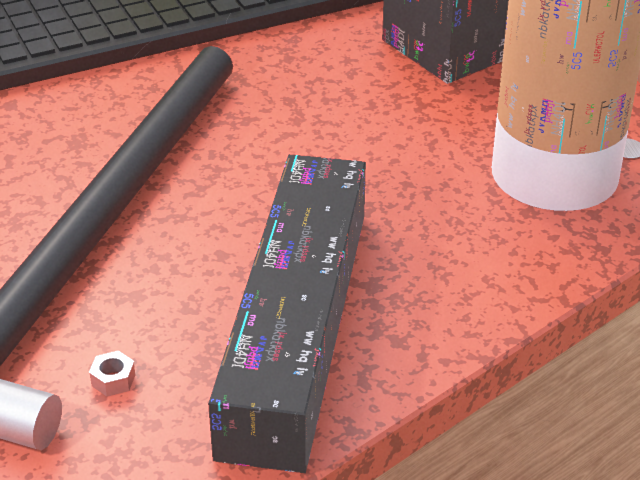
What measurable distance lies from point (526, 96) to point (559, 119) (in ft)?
0.073

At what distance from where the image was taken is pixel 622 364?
166.8cm

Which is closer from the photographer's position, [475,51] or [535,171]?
[535,171]

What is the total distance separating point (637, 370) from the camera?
1660mm

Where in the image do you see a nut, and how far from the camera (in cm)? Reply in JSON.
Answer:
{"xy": [111, 366], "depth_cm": 64.5}

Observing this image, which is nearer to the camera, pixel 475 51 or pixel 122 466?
pixel 122 466

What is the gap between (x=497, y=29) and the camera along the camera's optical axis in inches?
33.77

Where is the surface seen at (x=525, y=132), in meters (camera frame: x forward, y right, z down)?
(0.729, 0.116, -0.061)

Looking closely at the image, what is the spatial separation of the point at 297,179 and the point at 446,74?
7.50 inches

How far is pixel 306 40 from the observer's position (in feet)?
2.957

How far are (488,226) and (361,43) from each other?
0.215 meters

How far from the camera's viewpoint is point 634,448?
61.30 inches

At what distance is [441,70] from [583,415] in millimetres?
848

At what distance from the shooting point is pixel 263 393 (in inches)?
22.88

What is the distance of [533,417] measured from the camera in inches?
62.84

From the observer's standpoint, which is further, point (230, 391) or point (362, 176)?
point (362, 176)

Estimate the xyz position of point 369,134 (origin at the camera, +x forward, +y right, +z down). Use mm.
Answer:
(812, 31, -66)

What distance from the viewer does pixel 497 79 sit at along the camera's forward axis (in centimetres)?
86.2
